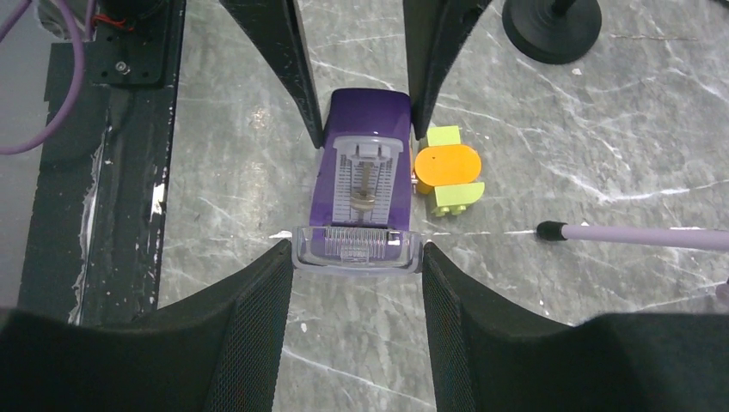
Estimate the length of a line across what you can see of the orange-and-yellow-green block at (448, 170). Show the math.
True size ≈ 8.4 cm
Opposite edges: (443, 126), (453, 214)
Size in pixels = sqrt((453 - 443)^2 + (214 - 126)^2) = 89 px
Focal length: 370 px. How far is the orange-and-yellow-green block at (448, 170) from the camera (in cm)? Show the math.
Depth = focal length * true size / size in pixels = 370 * 8.4 / 89 = 34.9 cm
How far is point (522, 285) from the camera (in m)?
0.361
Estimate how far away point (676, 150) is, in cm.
40.0
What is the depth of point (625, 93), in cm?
41.2
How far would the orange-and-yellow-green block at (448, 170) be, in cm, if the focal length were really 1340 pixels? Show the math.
Depth = focal length * true size / size in pixels = 1340 * 8.4 / 89 = 126.5 cm
